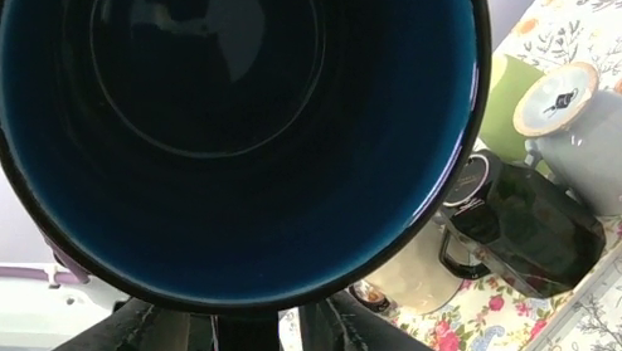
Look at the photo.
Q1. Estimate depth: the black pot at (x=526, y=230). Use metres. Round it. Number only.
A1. 0.41

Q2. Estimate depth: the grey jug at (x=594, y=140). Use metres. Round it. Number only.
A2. 0.42

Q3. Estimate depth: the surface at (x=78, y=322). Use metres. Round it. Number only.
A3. 0.36

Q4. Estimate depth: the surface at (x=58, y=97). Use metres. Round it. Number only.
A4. 0.11

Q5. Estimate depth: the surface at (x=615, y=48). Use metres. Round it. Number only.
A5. 0.57

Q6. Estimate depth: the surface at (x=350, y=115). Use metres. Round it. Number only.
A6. 0.14

